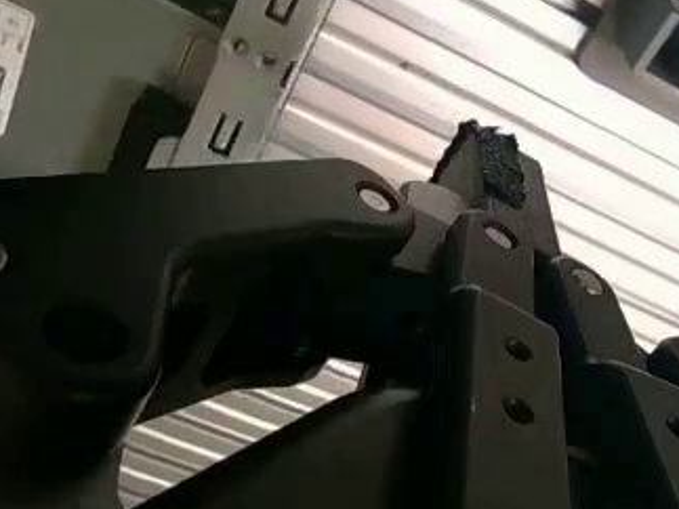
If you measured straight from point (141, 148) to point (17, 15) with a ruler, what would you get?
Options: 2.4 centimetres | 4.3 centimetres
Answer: 4.3 centimetres
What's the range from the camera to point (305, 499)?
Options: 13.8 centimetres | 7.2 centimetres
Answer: 7.2 centimetres
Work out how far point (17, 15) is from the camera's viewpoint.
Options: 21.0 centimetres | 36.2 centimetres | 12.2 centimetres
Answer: 21.0 centimetres
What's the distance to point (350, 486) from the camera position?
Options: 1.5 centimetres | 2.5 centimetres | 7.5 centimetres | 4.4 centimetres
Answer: 7.5 centimetres
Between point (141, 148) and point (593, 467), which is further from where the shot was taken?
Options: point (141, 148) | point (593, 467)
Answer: point (141, 148)
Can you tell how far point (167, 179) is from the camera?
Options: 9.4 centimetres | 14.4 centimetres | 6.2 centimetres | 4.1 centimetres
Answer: 9.4 centimetres
